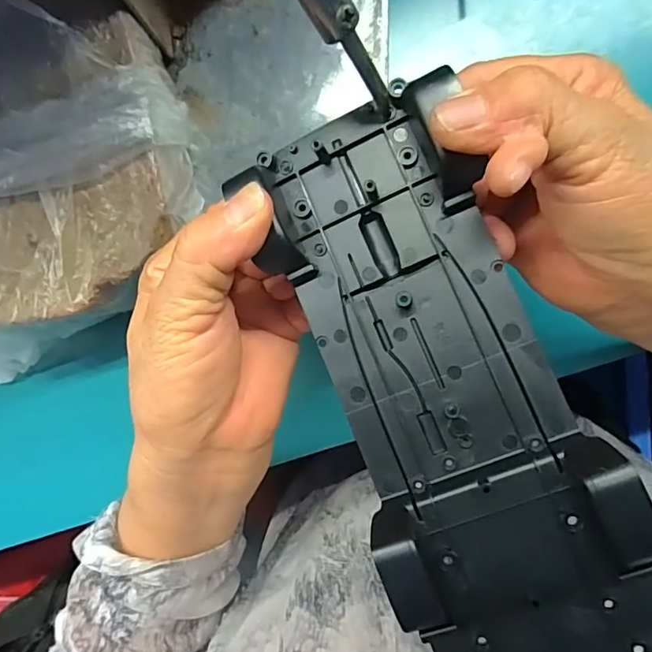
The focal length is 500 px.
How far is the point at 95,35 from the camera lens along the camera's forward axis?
0.220 metres

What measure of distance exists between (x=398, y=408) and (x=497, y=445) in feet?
0.112

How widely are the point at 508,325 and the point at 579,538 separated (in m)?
0.070

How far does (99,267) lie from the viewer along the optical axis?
0.228 meters

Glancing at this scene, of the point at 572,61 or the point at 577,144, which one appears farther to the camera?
the point at 572,61

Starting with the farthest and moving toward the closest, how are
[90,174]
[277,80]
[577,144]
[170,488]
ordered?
[277,80], [90,174], [170,488], [577,144]

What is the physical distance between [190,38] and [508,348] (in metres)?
0.239

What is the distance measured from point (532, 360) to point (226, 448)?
116 millimetres

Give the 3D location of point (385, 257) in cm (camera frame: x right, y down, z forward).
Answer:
(2.1, -2.4, 17.5)

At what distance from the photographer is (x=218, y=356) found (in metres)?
0.172

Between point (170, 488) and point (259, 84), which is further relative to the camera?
point (259, 84)

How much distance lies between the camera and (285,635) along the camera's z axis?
232 millimetres

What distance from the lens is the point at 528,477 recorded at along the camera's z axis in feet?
0.522

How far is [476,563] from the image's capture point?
160 millimetres

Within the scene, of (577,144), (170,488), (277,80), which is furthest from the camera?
(277,80)

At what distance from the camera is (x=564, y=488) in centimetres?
15.6

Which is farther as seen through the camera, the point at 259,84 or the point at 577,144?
the point at 259,84

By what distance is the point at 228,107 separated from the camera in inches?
10.83

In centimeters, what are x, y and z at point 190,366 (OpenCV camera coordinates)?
(-4.6, 1.4, 16.7)

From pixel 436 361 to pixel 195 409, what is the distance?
0.281 feet

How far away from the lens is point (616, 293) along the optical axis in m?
0.177

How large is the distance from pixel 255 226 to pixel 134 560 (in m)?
0.167

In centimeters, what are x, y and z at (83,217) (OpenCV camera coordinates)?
(-11.3, -5.0, 22.7)
